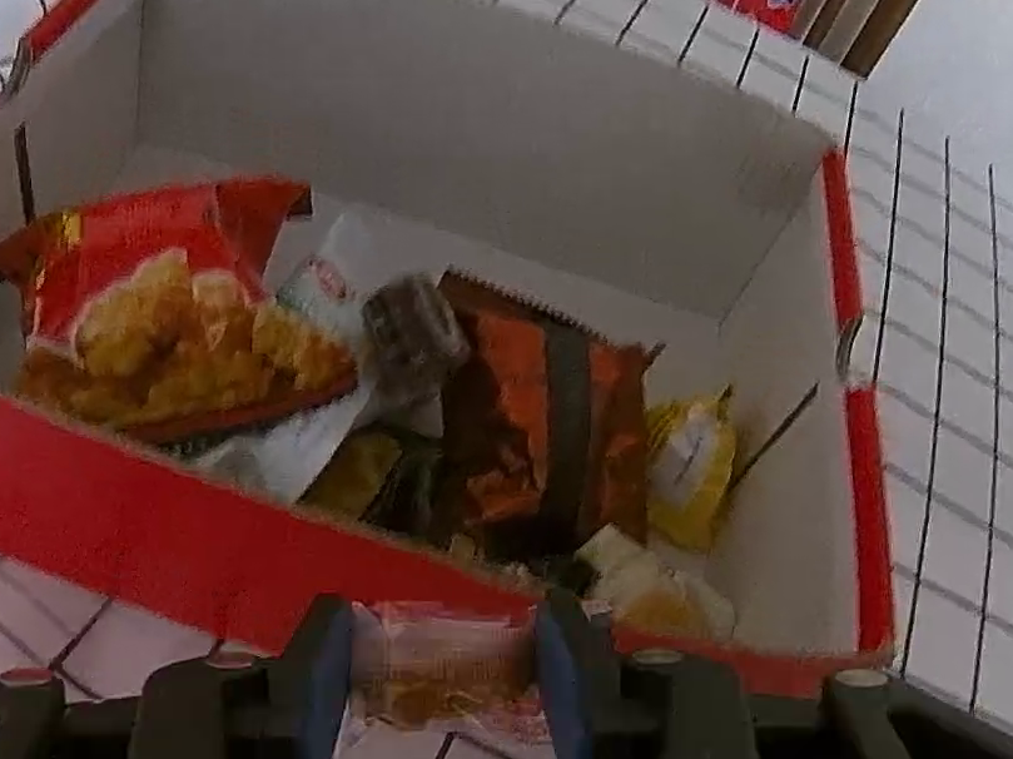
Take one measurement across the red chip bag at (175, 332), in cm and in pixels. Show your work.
Actual size ≈ 6.6 cm
Edge pixels: (145, 191), (198, 436)
Apparent size = √((198 − 145)² + (436 − 191)²) = 251 px
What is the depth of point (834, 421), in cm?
25.9
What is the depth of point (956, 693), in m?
0.320
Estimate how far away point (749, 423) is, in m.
0.331
